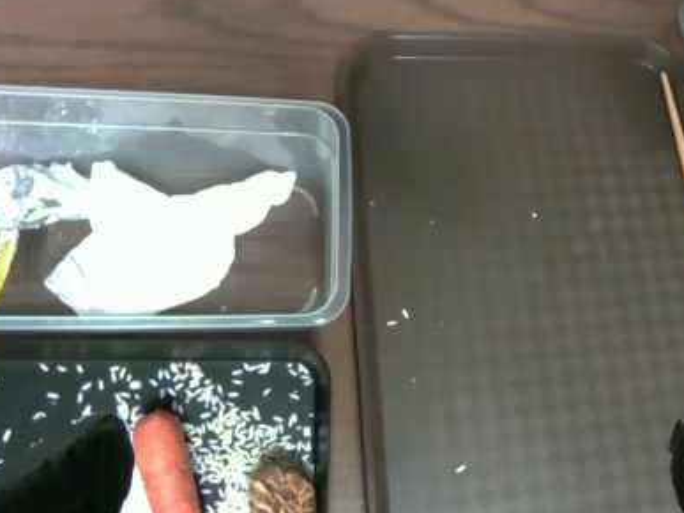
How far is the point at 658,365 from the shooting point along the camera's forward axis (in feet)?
1.32

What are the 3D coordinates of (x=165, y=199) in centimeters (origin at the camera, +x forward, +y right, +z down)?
(40.2, -11.8, -3.9)

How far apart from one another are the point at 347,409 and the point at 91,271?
0.19m

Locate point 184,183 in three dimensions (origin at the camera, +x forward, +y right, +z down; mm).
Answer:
(418, -110, -52)

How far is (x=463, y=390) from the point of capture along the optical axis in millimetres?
395

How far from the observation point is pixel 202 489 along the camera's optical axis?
14.78 inches

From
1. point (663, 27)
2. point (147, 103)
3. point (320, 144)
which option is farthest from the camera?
point (663, 27)

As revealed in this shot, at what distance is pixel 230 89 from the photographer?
449mm

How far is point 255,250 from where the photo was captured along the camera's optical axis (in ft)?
1.37

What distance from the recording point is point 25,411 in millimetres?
384

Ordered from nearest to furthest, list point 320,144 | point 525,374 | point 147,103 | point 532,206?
1. point 147,103
2. point 320,144
3. point 525,374
4. point 532,206

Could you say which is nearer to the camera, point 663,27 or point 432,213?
point 432,213

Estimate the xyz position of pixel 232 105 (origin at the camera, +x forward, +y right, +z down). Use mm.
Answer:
(336, -62, -87)

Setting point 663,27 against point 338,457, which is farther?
point 663,27

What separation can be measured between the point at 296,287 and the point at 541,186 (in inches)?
8.05

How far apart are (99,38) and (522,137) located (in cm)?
33.7

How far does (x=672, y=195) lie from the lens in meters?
0.44

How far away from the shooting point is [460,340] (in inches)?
15.90

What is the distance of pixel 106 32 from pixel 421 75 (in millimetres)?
245

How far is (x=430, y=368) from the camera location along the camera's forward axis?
1.306ft

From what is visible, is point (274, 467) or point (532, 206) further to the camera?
point (532, 206)

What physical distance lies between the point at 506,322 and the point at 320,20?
0.28 meters

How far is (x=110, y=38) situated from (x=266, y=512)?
361 millimetres
